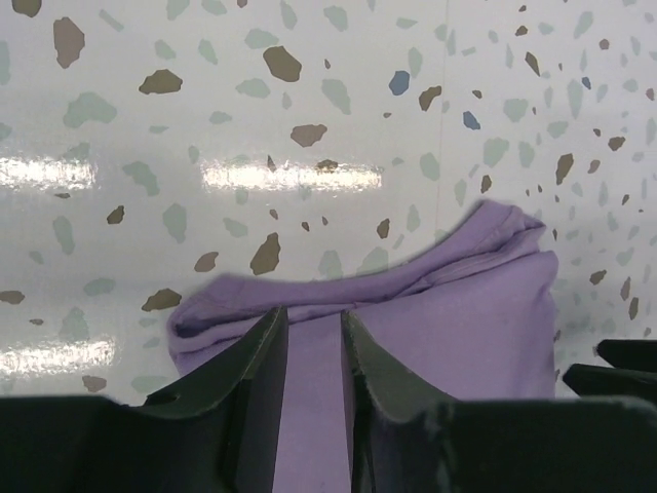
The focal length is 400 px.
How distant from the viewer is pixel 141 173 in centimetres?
19.3

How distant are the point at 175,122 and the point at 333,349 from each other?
14.7cm

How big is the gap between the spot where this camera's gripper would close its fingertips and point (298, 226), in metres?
0.087

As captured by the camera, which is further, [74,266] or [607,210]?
[607,210]

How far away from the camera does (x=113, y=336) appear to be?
0.653 feet

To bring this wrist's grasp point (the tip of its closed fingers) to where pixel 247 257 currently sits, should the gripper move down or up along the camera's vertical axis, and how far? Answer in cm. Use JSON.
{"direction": "up", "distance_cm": 2.0}

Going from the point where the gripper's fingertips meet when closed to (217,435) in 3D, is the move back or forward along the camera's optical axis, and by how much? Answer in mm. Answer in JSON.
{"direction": "back", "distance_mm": 90}

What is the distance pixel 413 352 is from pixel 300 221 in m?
0.107

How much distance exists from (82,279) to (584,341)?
0.364m

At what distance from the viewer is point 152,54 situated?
0.615ft

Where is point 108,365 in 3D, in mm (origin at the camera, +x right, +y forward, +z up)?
(-114, 200, -58)

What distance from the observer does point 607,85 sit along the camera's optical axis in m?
0.298

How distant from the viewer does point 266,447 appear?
101 millimetres

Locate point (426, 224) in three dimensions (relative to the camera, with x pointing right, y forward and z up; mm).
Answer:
(59, 257, 16)

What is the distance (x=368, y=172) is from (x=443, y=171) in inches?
2.13

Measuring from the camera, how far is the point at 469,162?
0.860ft

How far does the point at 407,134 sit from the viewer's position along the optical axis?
242 mm

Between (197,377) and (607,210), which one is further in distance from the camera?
(607,210)

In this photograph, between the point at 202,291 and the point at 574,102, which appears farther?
the point at 574,102

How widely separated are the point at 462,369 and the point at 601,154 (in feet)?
0.654

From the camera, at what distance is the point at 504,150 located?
0.271 m

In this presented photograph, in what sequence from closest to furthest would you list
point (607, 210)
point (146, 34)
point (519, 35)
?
point (146, 34) → point (519, 35) → point (607, 210)

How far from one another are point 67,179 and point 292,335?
0.133m

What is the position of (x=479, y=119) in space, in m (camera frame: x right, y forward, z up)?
(0.095, 0.260, 0.085)

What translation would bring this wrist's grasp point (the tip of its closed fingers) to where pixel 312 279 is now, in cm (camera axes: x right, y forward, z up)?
(-0.5, 8.5, 0.7)

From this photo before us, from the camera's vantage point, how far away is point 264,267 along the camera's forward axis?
222 millimetres

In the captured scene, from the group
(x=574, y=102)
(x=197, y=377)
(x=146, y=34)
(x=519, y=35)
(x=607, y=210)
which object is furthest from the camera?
(x=607, y=210)
